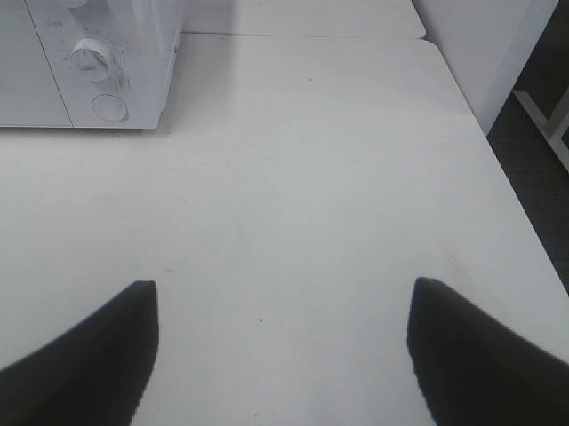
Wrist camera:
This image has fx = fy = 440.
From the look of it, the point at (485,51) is 56.9 centimeters from the camera.
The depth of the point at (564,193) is 148.8 centimeters.
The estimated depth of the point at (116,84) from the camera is 46.0 centimeters.
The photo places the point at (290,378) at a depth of 34.6 centimeters.
